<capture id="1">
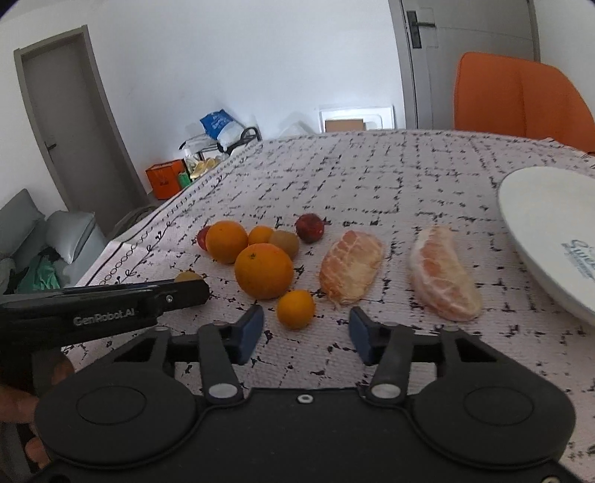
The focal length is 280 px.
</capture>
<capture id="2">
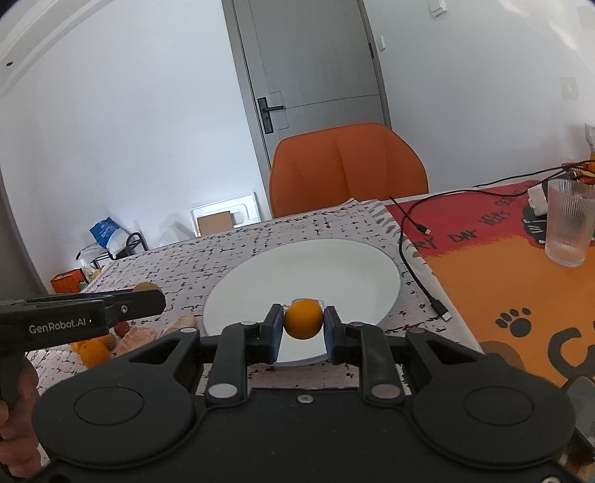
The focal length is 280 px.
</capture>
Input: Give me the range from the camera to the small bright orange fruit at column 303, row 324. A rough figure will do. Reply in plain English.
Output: Roughly 12 cm.
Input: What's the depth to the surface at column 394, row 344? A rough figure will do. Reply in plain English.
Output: 9 cm or so.
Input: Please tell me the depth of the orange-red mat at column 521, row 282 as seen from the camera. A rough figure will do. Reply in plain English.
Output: The orange-red mat at column 521, row 282 sits about 26 cm away.
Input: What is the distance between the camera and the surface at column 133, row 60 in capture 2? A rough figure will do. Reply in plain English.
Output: Looks like 131 cm.
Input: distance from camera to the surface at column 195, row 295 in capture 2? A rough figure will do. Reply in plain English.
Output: Looks like 37 cm.
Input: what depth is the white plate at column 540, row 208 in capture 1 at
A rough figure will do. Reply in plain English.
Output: Its depth is about 19 cm.
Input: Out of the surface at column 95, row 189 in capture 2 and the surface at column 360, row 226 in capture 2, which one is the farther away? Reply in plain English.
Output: The surface at column 95, row 189 in capture 2 sits farther back.
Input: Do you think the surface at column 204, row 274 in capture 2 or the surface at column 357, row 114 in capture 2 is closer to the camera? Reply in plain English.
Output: The surface at column 204, row 274 in capture 2 is closer.
